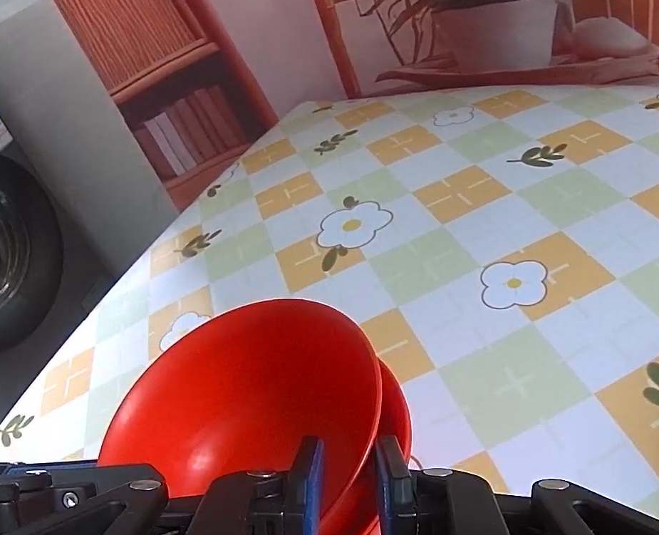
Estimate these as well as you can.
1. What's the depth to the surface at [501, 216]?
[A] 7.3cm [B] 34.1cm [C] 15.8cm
B
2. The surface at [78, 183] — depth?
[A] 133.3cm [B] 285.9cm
A
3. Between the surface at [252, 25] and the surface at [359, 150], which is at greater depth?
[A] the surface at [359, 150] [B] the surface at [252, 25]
B
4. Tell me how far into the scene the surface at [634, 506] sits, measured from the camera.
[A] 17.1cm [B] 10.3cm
A
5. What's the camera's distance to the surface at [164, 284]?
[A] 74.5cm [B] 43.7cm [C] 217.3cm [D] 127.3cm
B
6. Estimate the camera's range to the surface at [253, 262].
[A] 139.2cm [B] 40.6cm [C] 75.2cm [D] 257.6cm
B
